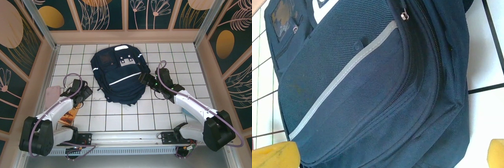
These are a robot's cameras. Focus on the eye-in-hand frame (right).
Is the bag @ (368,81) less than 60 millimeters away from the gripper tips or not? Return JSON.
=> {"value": false}
